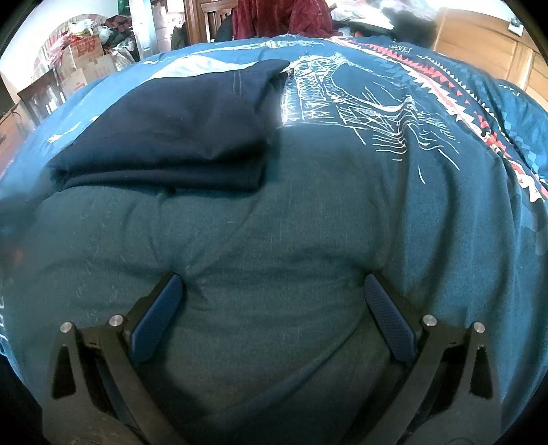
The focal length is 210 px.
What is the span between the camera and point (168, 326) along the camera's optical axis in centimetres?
8.0

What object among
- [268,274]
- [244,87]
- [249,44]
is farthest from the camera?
[249,44]

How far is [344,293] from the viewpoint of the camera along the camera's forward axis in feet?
0.284

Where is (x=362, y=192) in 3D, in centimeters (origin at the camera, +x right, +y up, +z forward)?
(5.5, 1.6, 11.6)

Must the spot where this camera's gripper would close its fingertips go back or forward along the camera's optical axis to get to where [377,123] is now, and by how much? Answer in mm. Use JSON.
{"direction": "forward", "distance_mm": 27}

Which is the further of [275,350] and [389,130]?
[389,130]

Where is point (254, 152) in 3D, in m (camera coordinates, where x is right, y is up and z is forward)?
(-0.010, 0.041, 0.124)

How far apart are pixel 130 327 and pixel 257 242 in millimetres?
70

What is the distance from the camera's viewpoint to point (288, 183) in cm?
12.3

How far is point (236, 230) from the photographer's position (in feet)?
0.352

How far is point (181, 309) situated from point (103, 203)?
4.20 inches

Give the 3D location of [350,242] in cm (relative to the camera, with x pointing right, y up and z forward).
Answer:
(4.0, -1.2, 9.9)

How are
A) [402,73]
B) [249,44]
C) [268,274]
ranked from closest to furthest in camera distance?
[268,274], [402,73], [249,44]

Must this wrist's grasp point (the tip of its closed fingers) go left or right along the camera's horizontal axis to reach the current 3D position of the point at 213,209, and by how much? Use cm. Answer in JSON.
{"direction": "left", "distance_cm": 3.3}

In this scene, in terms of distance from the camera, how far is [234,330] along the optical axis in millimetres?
80

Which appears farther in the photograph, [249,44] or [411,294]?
[249,44]

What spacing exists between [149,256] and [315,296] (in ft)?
0.292

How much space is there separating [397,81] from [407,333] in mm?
336

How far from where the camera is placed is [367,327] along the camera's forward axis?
0.075m

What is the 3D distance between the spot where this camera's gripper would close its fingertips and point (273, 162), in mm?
74

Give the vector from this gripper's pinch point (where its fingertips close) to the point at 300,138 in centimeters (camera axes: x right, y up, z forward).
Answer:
(2.2, 9.8, 2.3)

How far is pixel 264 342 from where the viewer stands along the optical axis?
0.076 meters

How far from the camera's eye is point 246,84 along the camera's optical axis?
0.616ft

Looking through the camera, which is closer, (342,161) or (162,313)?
(162,313)

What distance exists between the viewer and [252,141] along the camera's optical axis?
4.66 inches

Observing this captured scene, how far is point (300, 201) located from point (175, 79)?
252 millimetres

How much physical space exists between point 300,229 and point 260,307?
0.043 m
